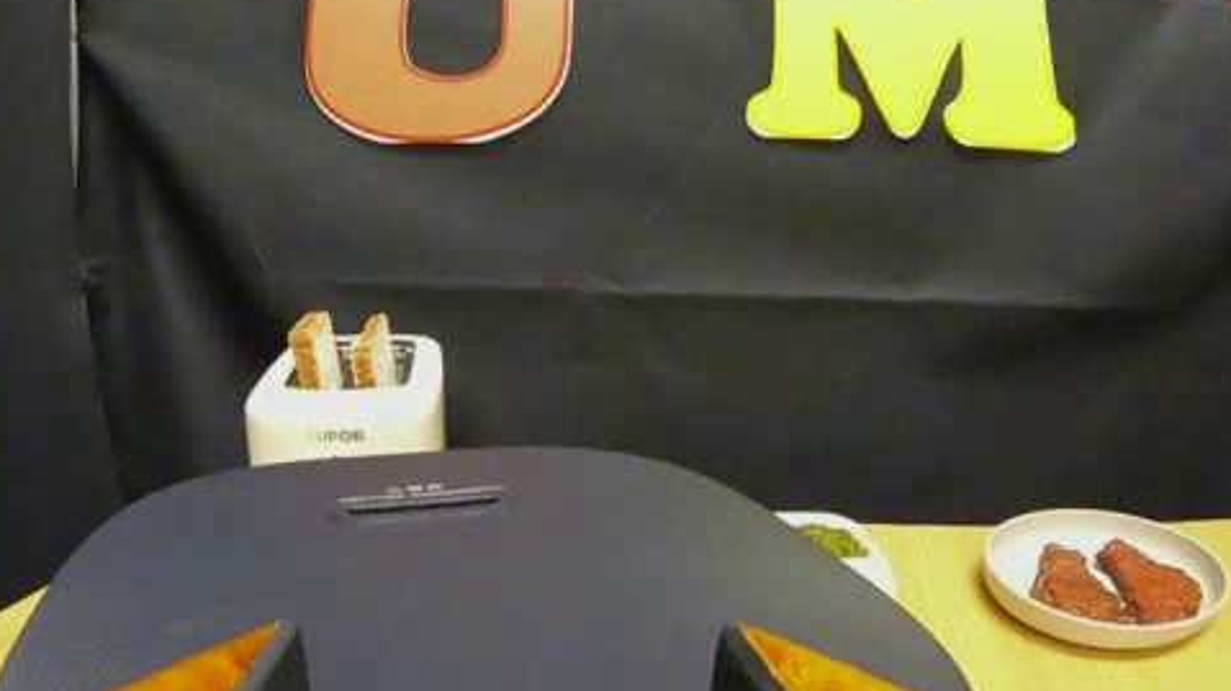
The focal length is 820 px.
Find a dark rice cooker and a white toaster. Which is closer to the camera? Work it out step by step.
Dark rice cooker: at (466, 620), depth: about 17.2 cm
White toaster: at (343, 404), depth: about 48.3 cm
Depths: 17.2 < 48.3
Answer: dark rice cooker
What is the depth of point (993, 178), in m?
0.739
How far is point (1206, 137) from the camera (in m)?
0.646
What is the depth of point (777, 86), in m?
0.770
